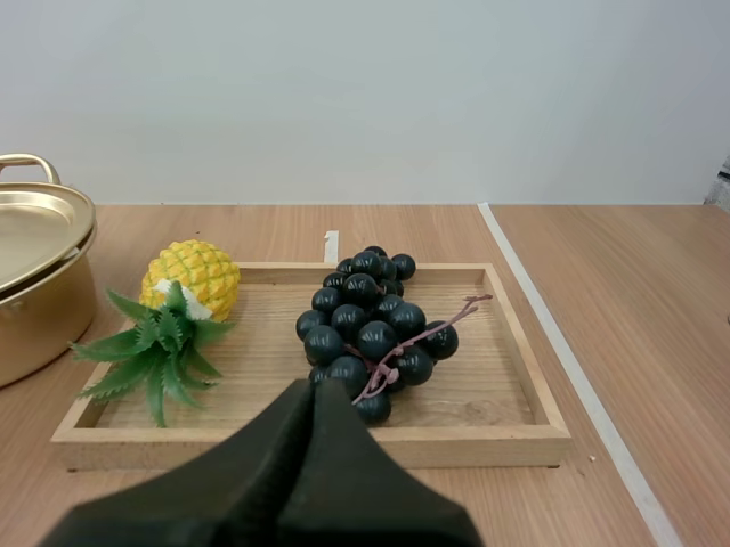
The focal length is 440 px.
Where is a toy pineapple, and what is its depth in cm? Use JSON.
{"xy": [191, 278], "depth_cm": 26.5}
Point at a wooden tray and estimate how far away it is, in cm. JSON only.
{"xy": [502, 446], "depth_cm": 22.6}
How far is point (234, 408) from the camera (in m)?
0.253
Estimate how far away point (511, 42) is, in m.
0.397
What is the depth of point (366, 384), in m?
0.222
